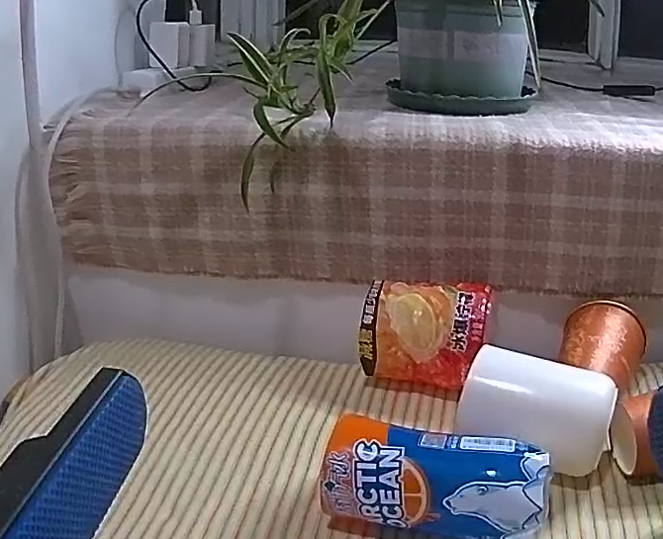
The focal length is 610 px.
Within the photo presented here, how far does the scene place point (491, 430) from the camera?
1.198ft

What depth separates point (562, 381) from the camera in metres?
0.364

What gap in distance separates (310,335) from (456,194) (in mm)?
184

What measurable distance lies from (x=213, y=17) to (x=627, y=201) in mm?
900

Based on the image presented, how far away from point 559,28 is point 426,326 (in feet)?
3.073

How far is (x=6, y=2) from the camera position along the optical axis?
436mm

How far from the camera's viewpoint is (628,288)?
476mm

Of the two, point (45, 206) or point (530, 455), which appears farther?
point (45, 206)

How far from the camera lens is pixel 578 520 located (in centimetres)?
33.6

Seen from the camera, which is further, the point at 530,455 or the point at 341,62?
the point at 341,62

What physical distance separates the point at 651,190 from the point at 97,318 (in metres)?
0.520

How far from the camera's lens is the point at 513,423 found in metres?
0.360

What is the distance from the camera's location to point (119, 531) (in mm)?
340

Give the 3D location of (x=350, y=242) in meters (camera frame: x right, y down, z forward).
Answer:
(0.016, -0.022, 0.501)

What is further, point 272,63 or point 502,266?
point 502,266

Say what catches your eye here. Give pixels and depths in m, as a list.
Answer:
- orange fruit-print cup (428,328): 0.441 m
- windowsill (488,195): 0.467 m
- potted plant (463,42): 0.512 m
- white cup (537,407): 0.357 m

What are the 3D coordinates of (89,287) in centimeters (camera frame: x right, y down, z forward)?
(-23.6, 2.1, 56.4)

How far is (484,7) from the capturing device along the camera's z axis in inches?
19.36
